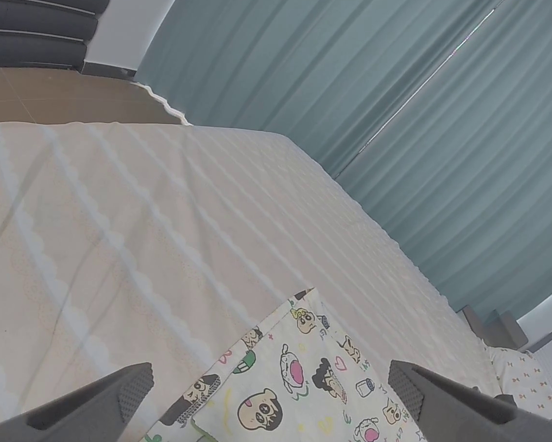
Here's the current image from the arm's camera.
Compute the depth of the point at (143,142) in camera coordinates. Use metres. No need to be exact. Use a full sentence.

The distance from the camera to the point at (143,142) is 0.40 m.

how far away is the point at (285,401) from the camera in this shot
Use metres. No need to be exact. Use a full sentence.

In camera coordinates, the point at (285,401) has a depth of 0.22 m.

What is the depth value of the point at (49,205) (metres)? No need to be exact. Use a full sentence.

The camera is separated from the point at (49,205) by 0.20 m.

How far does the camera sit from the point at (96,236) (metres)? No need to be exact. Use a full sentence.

The camera is separated from the point at (96,236) by 0.22 m.

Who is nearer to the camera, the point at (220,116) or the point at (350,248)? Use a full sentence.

Between the point at (220,116) and the point at (350,248), the one that comes first in depth is the point at (350,248).

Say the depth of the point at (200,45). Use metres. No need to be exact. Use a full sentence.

The distance from the camera to the point at (200,45) is 1.48 m.

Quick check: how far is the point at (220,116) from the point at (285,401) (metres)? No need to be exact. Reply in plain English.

Straight-line distance, the point at (220,116) to the point at (285,401): 1.67 m.

